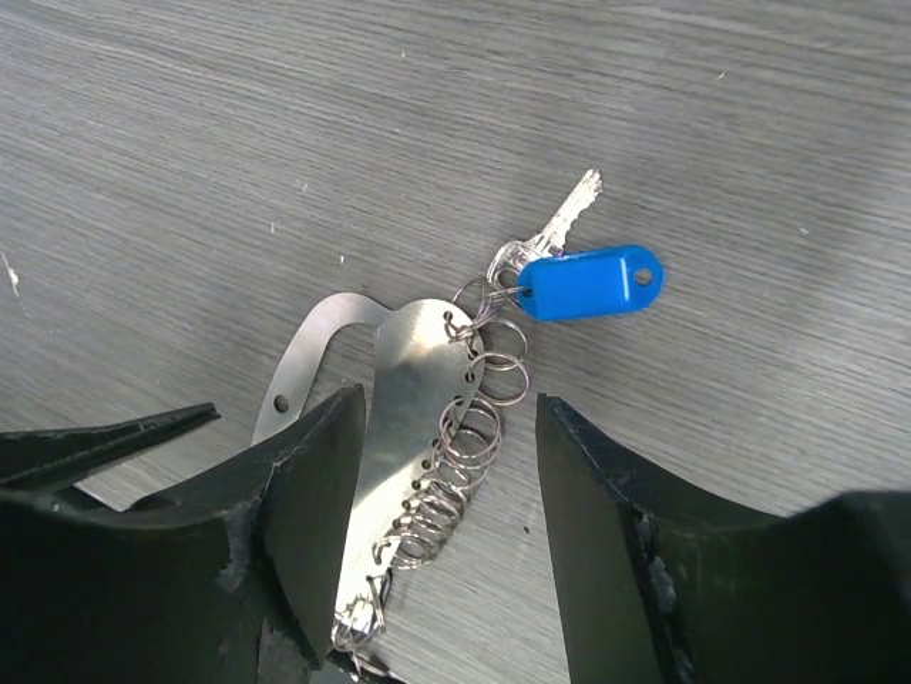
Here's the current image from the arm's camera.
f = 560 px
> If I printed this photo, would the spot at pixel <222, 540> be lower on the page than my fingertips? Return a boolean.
True
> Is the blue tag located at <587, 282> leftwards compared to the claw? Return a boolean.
False
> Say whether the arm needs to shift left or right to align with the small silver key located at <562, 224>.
right
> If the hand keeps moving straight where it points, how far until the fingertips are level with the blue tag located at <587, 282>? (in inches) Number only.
2.1
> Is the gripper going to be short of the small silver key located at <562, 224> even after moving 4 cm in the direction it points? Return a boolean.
True
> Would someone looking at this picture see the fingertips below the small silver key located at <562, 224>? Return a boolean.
True
